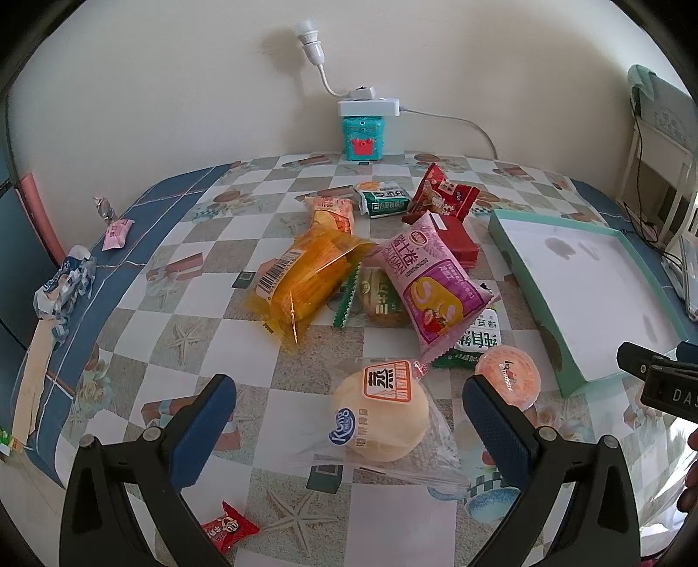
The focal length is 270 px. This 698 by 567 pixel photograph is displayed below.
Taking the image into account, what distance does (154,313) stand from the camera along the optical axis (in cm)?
24.3

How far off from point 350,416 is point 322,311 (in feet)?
0.428

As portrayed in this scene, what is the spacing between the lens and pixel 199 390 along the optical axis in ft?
0.607

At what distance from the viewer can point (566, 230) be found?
28.7 centimetres

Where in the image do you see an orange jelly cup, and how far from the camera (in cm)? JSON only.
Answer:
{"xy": [509, 376], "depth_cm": 14.2}

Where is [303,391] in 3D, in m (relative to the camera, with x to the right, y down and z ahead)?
(-0.032, 0.066, 0.185)

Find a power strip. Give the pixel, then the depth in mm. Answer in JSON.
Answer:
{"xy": [368, 108], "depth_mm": 405}

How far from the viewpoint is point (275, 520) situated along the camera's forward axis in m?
0.121

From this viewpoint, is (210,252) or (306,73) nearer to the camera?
(210,252)

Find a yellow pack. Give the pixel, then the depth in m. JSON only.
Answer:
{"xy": [312, 275], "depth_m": 0.208}

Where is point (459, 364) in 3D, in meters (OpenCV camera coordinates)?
(0.084, 0.049, 0.187)

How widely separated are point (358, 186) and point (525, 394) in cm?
30.5

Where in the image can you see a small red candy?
(228, 526)

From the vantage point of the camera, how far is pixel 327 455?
15.2cm

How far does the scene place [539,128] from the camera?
40.6 centimetres

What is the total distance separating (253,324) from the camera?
228 mm

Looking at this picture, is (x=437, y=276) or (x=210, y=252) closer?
(x=437, y=276)

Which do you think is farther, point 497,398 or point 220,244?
point 220,244

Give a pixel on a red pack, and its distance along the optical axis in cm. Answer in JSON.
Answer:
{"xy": [456, 240], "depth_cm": 22.4}

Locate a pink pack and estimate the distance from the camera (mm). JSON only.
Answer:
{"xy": [429, 288], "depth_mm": 172}

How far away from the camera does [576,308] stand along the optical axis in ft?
0.695

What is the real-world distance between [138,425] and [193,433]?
173 mm

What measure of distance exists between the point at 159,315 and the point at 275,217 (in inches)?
7.80
